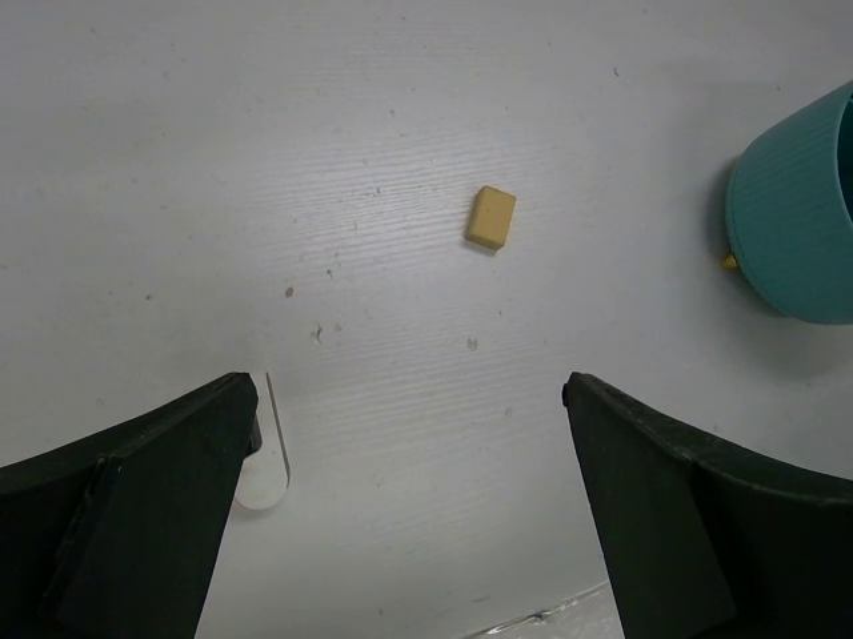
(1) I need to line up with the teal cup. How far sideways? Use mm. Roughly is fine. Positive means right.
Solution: 215
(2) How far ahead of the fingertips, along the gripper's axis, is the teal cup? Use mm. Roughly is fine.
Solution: 163
